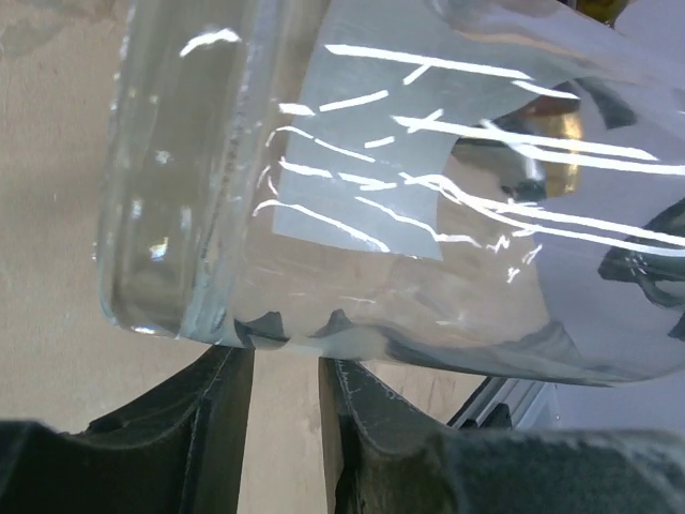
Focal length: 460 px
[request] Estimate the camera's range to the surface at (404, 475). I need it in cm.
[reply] ~4.2 centimeters.
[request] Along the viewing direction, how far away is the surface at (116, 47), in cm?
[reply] ~24.1 centimeters.
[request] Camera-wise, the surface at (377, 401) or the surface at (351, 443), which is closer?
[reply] The surface at (351, 443).
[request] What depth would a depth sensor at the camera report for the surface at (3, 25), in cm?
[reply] ~20.0 centimeters.
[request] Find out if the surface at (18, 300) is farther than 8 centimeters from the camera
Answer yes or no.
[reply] Yes.
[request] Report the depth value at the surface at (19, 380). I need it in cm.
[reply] ~19.6 centimeters.
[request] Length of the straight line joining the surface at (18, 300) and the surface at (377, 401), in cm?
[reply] ~18.9 centimeters.
